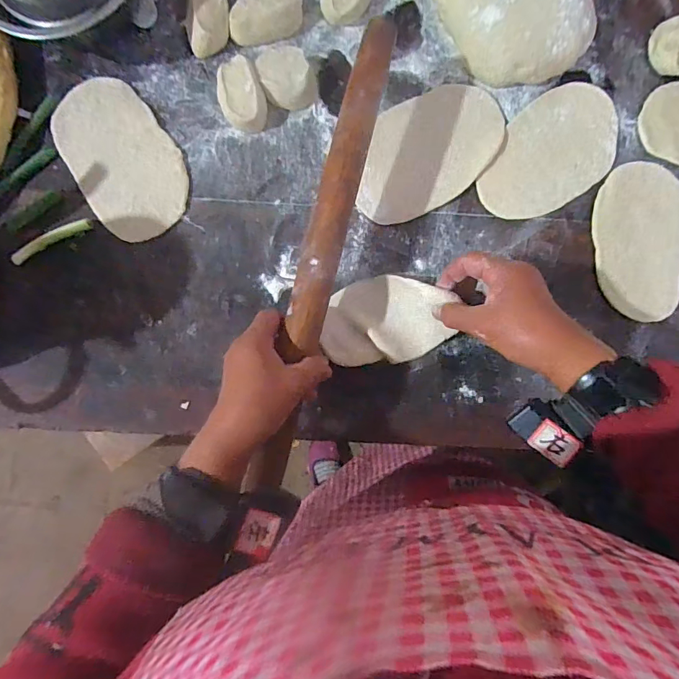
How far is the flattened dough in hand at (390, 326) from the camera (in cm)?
40.8
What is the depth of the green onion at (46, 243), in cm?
40.5
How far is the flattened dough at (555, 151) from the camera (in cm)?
41.8
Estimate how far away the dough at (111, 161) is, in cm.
41.5
